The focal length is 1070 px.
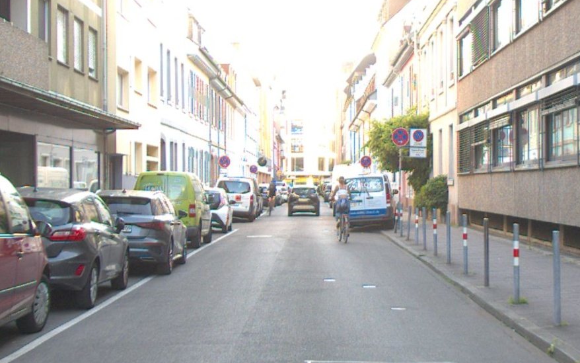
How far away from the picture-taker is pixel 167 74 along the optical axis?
47623 millimetres

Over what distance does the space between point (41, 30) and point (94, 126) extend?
4.97m

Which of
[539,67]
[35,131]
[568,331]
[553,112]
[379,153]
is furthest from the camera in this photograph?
[379,153]

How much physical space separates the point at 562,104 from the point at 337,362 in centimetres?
1269

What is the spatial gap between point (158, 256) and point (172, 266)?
0.53 m

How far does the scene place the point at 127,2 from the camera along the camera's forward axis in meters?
36.1

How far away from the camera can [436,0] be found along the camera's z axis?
143ft

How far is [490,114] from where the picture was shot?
29544 millimetres

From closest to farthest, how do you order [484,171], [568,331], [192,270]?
[568,331] < [192,270] < [484,171]

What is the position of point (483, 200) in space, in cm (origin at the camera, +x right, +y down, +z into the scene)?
(575, 54, 3131)

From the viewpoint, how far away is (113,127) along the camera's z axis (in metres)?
31.4

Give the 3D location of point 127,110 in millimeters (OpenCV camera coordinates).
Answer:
(-5424, -2240, 36065)

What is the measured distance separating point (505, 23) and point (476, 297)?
46.9ft

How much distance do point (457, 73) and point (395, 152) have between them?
8375mm

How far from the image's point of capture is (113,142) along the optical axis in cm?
3376

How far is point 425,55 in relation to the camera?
48907 mm

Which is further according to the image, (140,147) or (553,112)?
(140,147)

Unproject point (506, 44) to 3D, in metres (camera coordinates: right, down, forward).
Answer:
(5.60, -3.37, 27.31)

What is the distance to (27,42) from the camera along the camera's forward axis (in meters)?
23.1

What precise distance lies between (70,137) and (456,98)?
48.1 feet

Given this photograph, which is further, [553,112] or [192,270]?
[553,112]

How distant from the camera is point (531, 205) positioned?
79.9ft

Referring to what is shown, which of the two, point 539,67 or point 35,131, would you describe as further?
point 35,131
